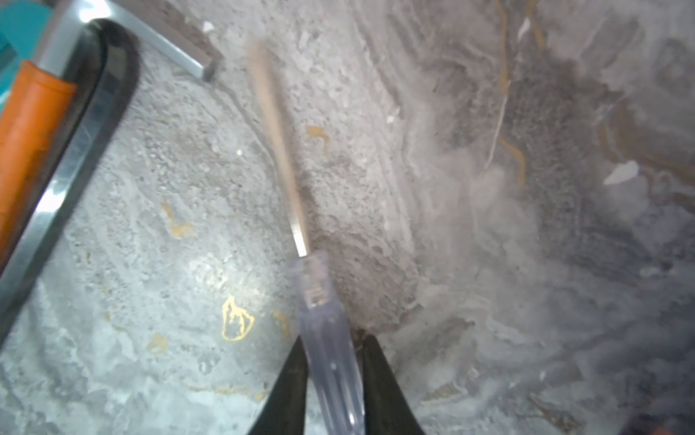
Question: What's the spatial distance between the surface at (254, 330) and the surface at (245, 333)? No need to be exact. Don't use digits.
Answer: four millimetres

Question: how about the surface at (458, 367), is it farther than 43 millimetres from the camera
(Y/N)
Answer: Y

Question: Using depth, how far is the surface at (583, 245) from the surface at (493, 375)? No need to be exact. Don't use digits.
Answer: fifty-nine millimetres

Question: Estimate the true distance between the surface at (458, 367) and the surface at (257, 97). No need to be exact. Don't use digits.
Answer: one hundred twenty-six millimetres

Question: For this image, is the surface at (583, 245) less than 200 millimetres away from the camera? (Y/N)
Answer: Y

